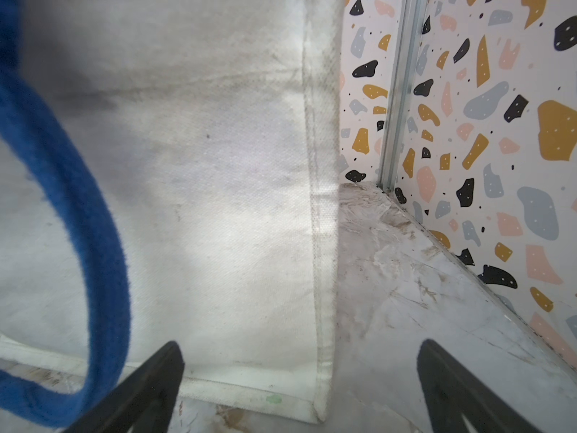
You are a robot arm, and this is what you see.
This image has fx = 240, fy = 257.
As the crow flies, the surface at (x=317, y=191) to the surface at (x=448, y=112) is 39.7 centimetres.
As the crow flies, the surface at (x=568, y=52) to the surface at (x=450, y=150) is 16.6 centimetres.
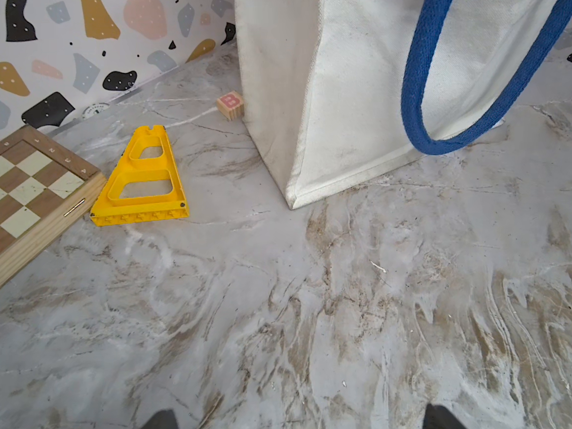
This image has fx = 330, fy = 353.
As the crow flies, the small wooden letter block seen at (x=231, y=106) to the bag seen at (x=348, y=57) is 21.6 centimetres.
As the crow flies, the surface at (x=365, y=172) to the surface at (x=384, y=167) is 2.6 centimetres.
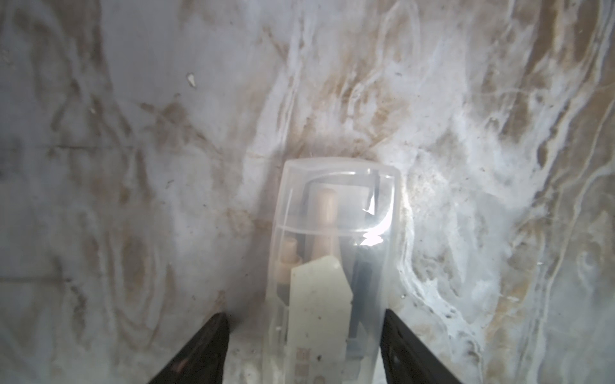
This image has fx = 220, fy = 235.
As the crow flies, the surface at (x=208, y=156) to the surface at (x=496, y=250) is 12.9 centimetres.
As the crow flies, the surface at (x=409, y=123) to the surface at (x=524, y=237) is 7.4 centimetres.
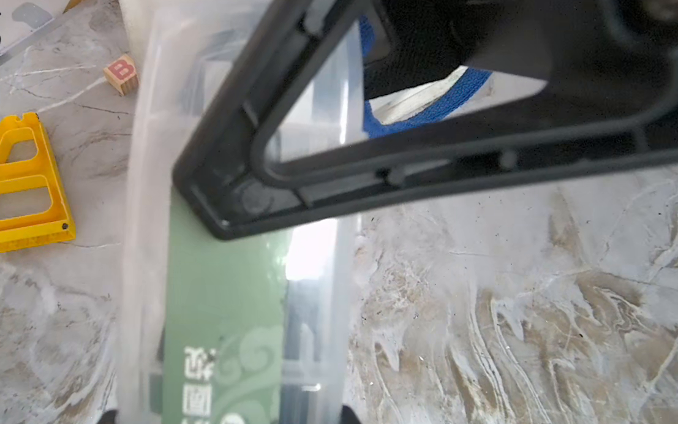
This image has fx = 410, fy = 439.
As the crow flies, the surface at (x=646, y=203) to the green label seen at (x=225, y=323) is 44.2 centimetres.
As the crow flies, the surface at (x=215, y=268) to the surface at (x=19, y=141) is 37.6 centimetres.
